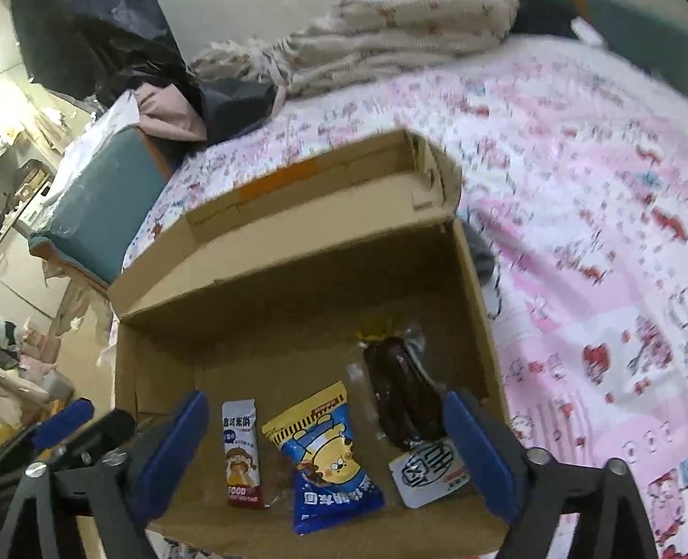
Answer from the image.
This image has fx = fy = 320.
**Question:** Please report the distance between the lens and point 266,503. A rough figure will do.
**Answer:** It's about 222 mm away.

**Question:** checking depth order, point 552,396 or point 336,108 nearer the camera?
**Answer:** Point 552,396 is closest.

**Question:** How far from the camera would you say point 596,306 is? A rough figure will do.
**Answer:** Its depth is about 215 mm.

